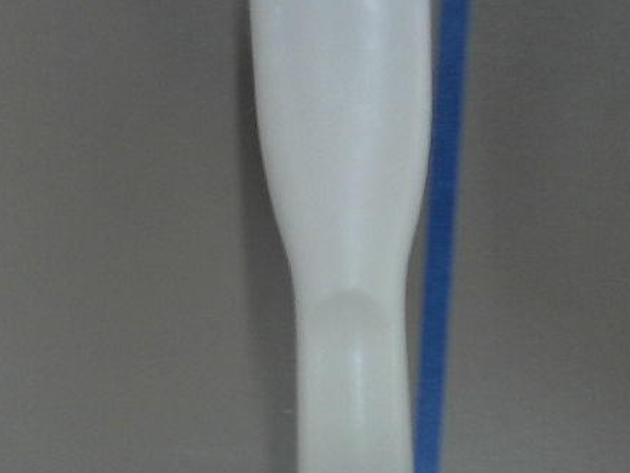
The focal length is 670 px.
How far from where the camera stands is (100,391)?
0.883 ft

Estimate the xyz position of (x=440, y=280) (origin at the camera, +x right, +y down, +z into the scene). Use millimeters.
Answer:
(47, 16, 250)

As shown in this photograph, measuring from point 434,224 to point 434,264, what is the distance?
1.5 centimetres

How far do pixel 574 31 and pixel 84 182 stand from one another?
18.8cm

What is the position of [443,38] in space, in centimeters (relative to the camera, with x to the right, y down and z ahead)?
(4.5, -7.0, 23.8)

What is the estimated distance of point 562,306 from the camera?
0.247 meters

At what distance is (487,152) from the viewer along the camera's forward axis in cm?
24.2

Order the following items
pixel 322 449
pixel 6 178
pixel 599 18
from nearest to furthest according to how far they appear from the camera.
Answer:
pixel 322 449 < pixel 599 18 < pixel 6 178

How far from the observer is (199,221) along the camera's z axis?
0.839 feet

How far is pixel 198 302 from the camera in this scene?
10.24 inches

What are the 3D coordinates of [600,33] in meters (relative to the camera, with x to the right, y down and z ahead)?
(0.098, -0.070, 0.232)

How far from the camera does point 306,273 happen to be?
0.147 metres

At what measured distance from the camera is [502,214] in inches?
9.63

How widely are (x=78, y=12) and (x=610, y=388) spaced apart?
24.3cm

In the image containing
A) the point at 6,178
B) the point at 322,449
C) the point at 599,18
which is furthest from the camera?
the point at 6,178

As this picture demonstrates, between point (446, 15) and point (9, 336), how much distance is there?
8.32 inches

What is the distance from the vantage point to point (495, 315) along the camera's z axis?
0.250 metres

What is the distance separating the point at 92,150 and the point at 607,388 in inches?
8.43

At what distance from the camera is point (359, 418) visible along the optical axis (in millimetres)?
141

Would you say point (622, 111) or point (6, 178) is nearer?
point (622, 111)

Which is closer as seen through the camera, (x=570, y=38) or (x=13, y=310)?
(x=570, y=38)

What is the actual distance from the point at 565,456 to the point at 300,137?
181 millimetres

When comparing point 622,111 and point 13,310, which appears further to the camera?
point 13,310
